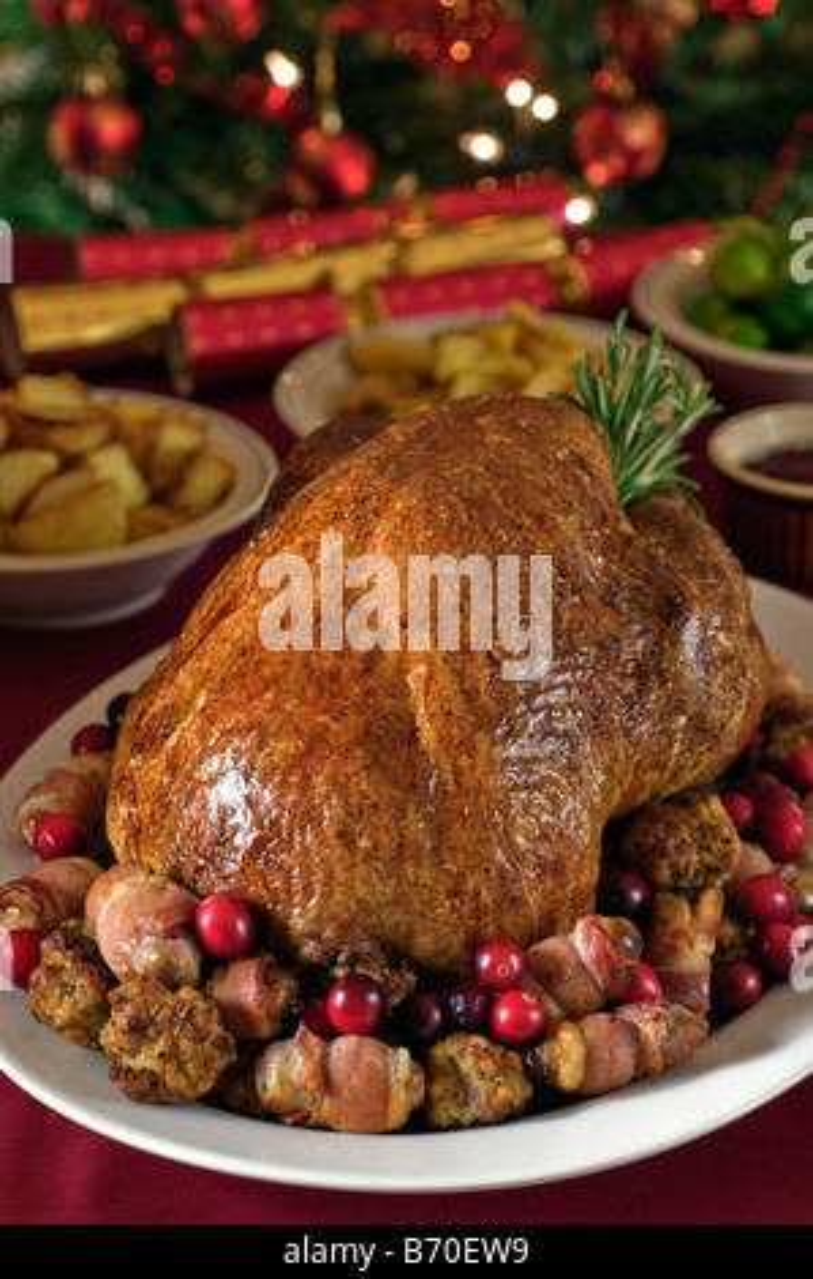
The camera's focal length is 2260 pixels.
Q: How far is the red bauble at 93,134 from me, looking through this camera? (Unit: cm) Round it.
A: Roughly 176 cm from the viewpoint.
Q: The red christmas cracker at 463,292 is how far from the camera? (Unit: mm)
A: Roughly 1428 mm.
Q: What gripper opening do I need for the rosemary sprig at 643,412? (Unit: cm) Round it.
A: That'd be about 5 cm.
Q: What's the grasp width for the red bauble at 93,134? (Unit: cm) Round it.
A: Somewhere near 6 cm.
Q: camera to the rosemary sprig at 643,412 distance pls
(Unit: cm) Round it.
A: That's 99 cm.
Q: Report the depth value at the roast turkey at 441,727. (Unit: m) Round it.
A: Its depth is about 0.84 m.
